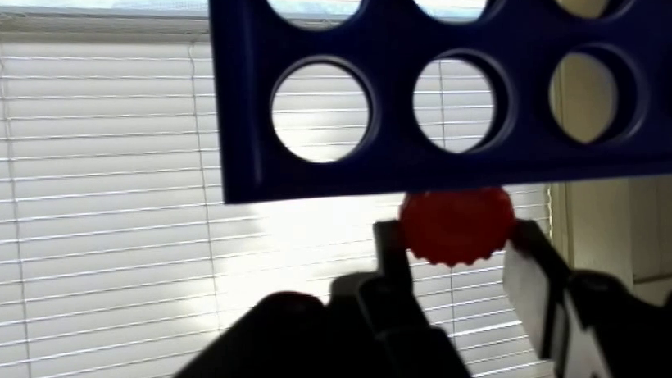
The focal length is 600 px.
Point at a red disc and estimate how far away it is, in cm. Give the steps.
Position in the image: (457, 223)
Edge pixels: (401, 232), (514, 223)
Span in the image = √((514 - 401)² + (232 - 223)²) = 113 px
Physical span ≈ 3.0 cm
Distance from the camera = focal length × physical span / span in the image = 600 × 3.0 / 113 = 15.9 cm
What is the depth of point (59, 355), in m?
0.652
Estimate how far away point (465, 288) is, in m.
0.838
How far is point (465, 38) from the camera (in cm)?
15.2
